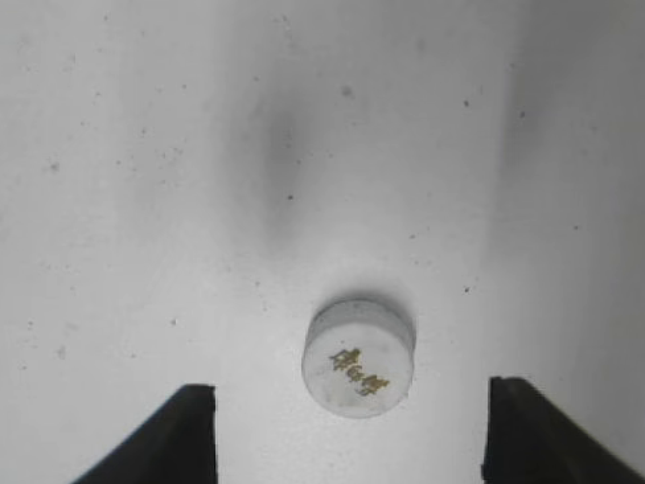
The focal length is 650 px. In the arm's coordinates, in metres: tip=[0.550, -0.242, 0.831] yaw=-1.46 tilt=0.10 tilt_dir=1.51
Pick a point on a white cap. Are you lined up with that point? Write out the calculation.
White cap: at (360, 344)
Where the gripper would land: (366, 320)
Gap right in the picture ≈ -0.002 m
Gap up in the picture ≈ -0.006 m
Picture right, in the arm's axes = (cos(yaw), sin(yaw)) = (cos(-1.46), sin(-1.46)) = (0.111, -0.994)
Picture up, in the arm's axes = (-sin(yaw), cos(yaw)) = (0.994, 0.111)
Move = gap right × picture right + gap up × picture up = -0.002 × (0.111, -0.994) + (-0.006) × (0.994, 0.111) = (-0.006, 0.001) m
Goal = tip + move = (0.550, -0.242) + (-0.006, 0.001) = (0.544, -0.241) m
Length of the move = √((-0.006)² + 0.001²) = 0.006 m
Lined up (within 0.02 m)? 0.006 < 0.02, so yes
